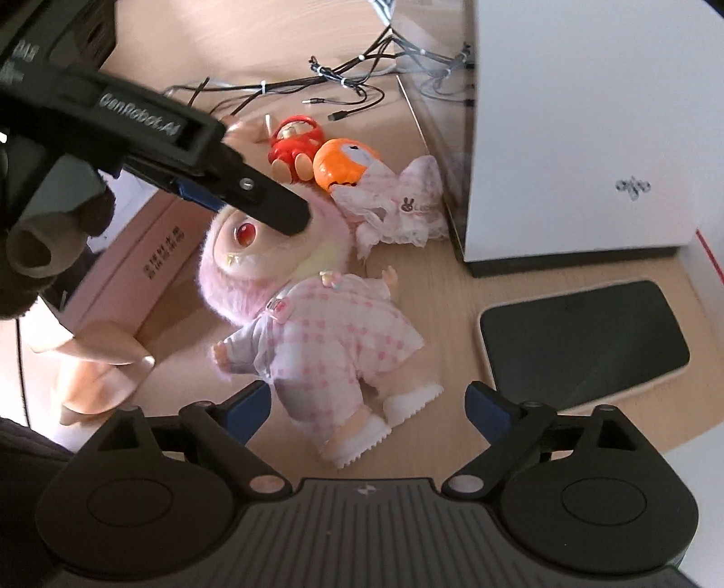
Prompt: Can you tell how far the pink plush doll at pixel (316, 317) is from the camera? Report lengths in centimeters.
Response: approximately 14.4 centimetres

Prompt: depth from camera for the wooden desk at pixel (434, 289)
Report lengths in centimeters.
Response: approximately 20.6 centimetres

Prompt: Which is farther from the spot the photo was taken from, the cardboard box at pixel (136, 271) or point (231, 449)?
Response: the cardboard box at pixel (136, 271)

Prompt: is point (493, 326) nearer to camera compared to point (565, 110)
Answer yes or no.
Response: no

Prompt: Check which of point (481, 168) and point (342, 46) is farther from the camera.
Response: point (342, 46)

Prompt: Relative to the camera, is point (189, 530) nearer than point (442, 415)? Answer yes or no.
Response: yes

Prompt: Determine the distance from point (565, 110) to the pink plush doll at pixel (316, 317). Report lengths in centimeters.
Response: approximately 13.7 centimetres

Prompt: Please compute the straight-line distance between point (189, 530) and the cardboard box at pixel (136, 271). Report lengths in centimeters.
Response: approximately 23.0 centimetres

